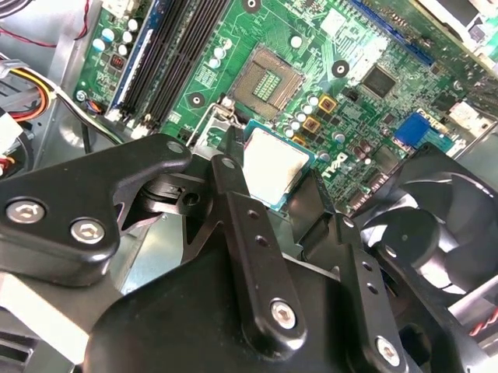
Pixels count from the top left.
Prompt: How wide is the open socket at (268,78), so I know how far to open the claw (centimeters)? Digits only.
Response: 4.0

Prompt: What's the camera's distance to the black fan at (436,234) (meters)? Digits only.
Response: 0.155

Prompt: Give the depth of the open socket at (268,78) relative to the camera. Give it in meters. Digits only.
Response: 0.220

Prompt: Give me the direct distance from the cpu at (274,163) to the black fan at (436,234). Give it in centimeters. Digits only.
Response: 9.0

